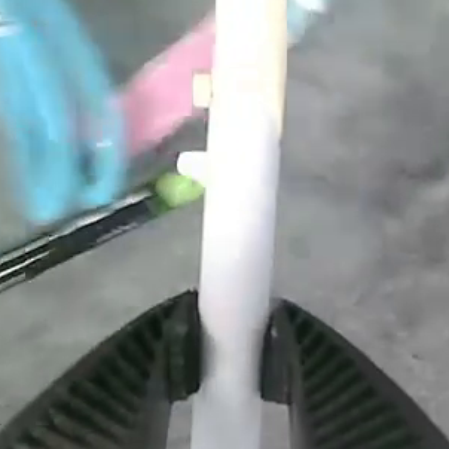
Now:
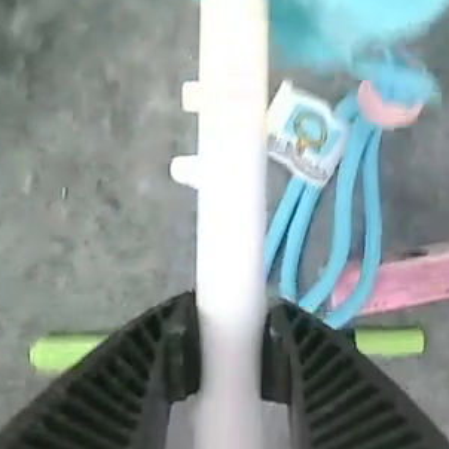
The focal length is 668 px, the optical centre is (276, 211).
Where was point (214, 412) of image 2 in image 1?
moved
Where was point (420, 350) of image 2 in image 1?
hidden
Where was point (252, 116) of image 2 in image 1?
moved
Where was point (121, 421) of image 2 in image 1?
on the gripper
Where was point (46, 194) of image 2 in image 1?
out of view
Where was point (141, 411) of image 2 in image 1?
on the gripper
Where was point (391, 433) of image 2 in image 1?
on the gripper
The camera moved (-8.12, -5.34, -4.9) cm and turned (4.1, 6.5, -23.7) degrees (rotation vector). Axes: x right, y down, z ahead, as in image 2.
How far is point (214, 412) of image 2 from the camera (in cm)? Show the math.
Match in image 1: it moved, so can't triangulate
Depth: about 12.9 cm
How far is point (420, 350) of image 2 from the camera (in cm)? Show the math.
Match in image 1: hidden, so can't triangulate
Depth: about 24.5 cm
